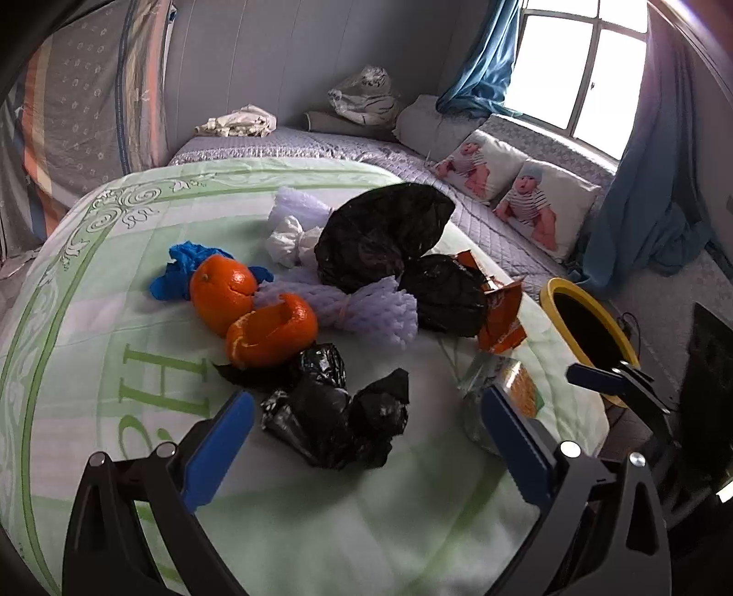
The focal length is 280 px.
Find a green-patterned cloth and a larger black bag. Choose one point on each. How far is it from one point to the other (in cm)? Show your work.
Green-patterned cloth: at (385, 524), depth ≈ 12.5 cm
Larger black bag: at (388, 226), depth ≈ 23.0 cm
Difference across the image ≈ 19.1 cm
Depth difference = 23.0 − 12.5 = 10.5 cm
Straight-line distance = √(difference across the image² + depth difference²) = √(19.1² + 10.5²) = 21.8 cm
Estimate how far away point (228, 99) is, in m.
1.43
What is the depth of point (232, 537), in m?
0.10
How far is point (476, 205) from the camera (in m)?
1.07
